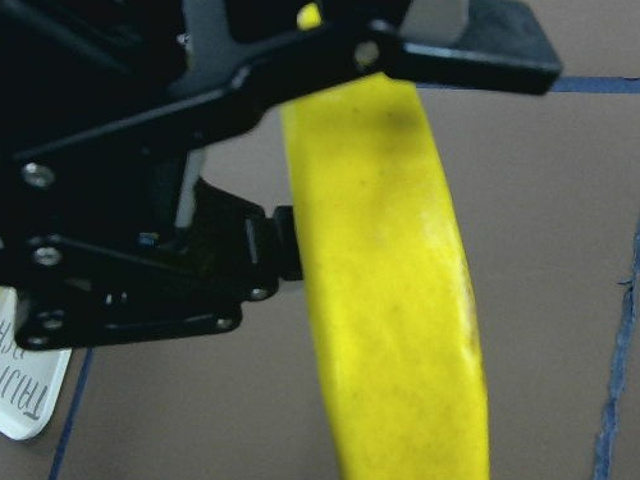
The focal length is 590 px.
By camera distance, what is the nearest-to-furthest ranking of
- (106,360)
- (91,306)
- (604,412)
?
(91,306)
(604,412)
(106,360)

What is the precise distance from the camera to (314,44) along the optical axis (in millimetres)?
105

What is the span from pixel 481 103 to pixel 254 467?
0.920 ft

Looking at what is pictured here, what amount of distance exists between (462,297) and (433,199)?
0.023 m

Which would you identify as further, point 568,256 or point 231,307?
point 568,256

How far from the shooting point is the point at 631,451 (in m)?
0.286

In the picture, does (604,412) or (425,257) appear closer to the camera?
(425,257)

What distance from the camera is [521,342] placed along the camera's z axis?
1.063 ft

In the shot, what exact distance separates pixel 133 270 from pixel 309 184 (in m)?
0.046

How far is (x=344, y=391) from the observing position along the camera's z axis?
0.125 metres

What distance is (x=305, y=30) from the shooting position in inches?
4.14

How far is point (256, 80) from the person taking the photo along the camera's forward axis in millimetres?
107

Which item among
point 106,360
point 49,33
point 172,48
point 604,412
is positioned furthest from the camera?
point 106,360

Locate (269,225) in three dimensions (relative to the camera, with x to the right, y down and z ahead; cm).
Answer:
(-1.4, -0.4, 16.8)

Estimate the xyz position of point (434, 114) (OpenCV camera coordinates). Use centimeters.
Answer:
(7.5, -8.2, 38.3)

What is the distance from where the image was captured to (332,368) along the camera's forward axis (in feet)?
0.416

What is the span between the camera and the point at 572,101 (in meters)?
0.335

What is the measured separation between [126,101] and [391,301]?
6.6 centimetres

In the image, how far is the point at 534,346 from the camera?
1.049 ft

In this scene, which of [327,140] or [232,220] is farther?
[232,220]

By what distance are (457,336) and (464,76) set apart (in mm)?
54

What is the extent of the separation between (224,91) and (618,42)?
0.305 m

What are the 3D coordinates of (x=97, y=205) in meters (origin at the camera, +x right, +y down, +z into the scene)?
(-0.046, -0.007, 0.126)
